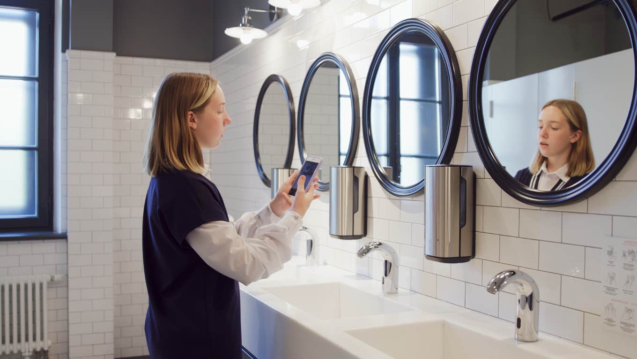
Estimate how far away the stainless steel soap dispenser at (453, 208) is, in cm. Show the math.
Edges: (450, 165), (449, 263)
Actual size ≈ 30.7 cm
Apparent size = √((450 − 449)² + (263 − 165)²) = 98 px
Focal length ≈ 550 px
Depth = focal length × actual size ÷ apparent size = 550 × 30.7 ÷ 98 = 172.3 cm
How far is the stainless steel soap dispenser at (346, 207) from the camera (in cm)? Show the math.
Edges: (348, 166), (348, 239)
Actual size ≈ 31.5 cm
Apparent size = 239 − 166 = 73 px
Depth = focal length × actual size ÷ apparent size = 550 × 31.5 ÷ 73 = 237.3 cm
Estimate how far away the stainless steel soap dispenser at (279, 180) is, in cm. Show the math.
Edges: (295, 169), (271, 198)
Actual size ≈ 20.2 cm
Apparent size = √((295 − 271)² + (198 − 169)²) = 38 px
Depth = focal length × actual size ÷ apparent size = 550 × 20.2 ÷ 38 = 292.4 cm
